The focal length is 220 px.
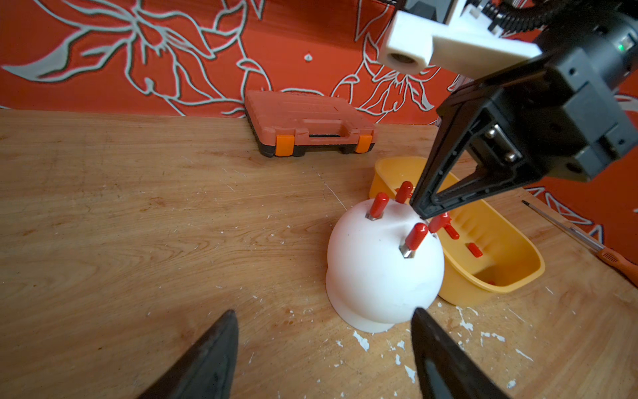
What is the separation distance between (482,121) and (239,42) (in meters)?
0.48

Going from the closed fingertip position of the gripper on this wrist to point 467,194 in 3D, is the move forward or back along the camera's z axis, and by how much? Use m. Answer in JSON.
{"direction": "forward", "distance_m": 0.071}

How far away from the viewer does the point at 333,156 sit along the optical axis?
492 millimetres

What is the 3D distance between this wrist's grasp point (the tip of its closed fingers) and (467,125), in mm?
141

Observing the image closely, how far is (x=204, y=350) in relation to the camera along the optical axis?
0.236ft

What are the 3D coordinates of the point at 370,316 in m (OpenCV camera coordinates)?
(0.043, 0.106, 0.204)

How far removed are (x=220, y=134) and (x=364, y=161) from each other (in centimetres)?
30.8

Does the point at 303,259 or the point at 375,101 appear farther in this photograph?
the point at 375,101

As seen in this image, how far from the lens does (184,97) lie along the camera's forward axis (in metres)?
0.47

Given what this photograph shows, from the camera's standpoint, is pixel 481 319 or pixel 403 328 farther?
pixel 481 319

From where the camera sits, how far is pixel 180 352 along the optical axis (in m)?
0.19

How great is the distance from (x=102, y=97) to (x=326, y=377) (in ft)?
1.86

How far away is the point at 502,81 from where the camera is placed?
0.449 ft

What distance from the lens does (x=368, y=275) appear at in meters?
0.19

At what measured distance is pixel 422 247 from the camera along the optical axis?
0.625 ft

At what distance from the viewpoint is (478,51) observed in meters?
0.12

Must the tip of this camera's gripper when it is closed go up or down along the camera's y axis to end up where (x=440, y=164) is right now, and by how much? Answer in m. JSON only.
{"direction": "up", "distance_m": 0.069}

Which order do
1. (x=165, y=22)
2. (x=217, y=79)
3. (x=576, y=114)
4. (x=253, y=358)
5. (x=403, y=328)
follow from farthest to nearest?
(x=217, y=79) → (x=165, y=22) → (x=403, y=328) → (x=253, y=358) → (x=576, y=114)

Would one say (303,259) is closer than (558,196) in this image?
Yes

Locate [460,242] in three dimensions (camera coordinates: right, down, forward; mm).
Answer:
(232, 78, 378)

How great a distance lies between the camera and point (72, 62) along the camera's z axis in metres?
0.38

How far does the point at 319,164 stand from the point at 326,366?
0.32m

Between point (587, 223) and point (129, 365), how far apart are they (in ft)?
3.04

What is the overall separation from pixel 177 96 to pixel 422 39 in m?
0.50

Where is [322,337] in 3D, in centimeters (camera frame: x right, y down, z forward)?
(0.0, 13.7, 22.5)

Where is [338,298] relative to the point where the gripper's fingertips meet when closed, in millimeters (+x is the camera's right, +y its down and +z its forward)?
(16, 52, 136)

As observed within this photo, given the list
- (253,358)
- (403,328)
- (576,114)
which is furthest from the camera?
(403,328)
